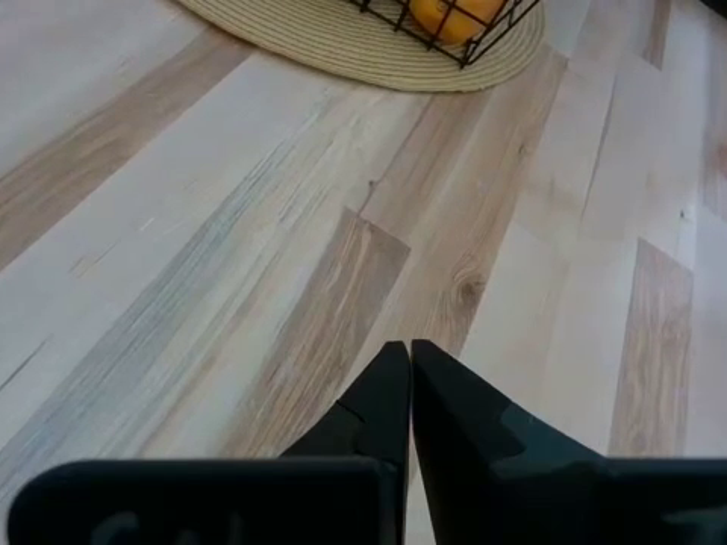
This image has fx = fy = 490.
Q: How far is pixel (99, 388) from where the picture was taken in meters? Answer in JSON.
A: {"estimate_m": 0.173}
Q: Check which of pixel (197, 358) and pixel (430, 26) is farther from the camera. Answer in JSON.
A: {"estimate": "pixel (430, 26)"}
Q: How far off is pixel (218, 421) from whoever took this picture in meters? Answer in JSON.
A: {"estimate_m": 0.182}
